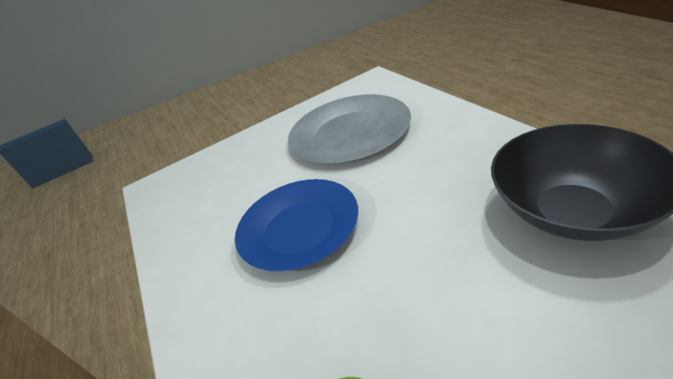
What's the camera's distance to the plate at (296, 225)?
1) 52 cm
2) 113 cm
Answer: 1
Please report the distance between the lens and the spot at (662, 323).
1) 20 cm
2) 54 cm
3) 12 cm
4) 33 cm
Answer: 4
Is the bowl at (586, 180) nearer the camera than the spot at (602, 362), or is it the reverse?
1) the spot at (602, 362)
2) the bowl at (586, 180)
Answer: 1
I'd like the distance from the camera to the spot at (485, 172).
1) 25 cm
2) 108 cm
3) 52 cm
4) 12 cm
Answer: 3
